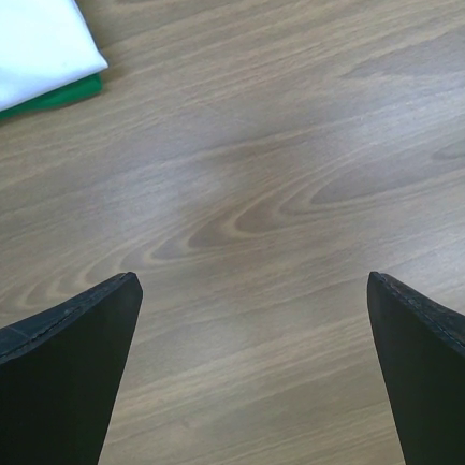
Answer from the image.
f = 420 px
Q1. Based on this wrist cam shot, is the cloth located at (6, 40) left of where the TCP is now? (Y/N)
A1. Y

Q2. How far is it, along the gripper's heading, from the fingertips to the cloth located at (6, 40)? [m]
A2. 0.145 m

